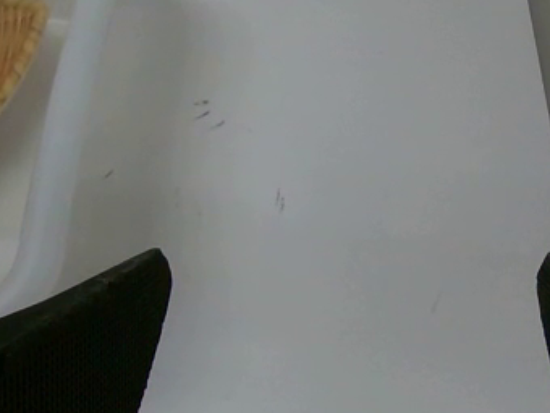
Operator: which one closer to camera, pixel (162, 8) or the bin near (71, 123)?
Robot: the bin near (71, 123)
Operator: which one closer to camera, pixel (476, 47) or pixel (7, 89)?
Robot: pixel (7, 89)
Operator: which one closer to camera, pixel (435, 52) or pixel (495, 324)?
Robot: pixel (495, 324)
Operator: At what distance from the camera does pixel (253, 136) appear?
Robot: 47.3 centimetres
Operator: Report the depth value at pixel (275, 33).
Robot: 51.9 centimetres
Operator: Give me the direct distance from pixel (495, 324) to pixel (275, 33).
Robot: 28.5 centimetres
